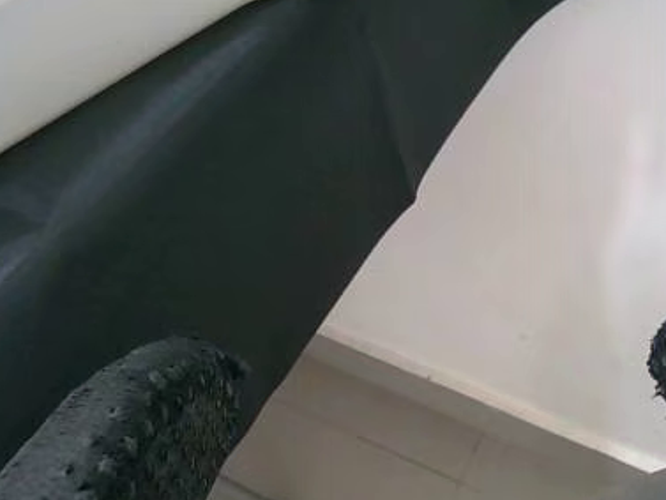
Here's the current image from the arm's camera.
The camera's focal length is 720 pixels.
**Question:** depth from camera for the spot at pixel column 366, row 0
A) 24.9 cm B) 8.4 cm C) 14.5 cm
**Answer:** A

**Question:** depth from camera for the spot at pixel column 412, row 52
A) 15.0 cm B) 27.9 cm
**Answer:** B

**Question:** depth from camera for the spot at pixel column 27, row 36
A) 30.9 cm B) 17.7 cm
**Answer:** B

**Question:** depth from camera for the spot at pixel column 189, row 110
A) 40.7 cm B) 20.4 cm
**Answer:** B

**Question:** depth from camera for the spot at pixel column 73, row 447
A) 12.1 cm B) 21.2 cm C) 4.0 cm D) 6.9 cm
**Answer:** D

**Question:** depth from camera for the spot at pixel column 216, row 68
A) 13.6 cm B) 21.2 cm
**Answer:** B

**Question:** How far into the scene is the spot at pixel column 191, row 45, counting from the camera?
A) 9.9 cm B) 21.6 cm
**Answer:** B

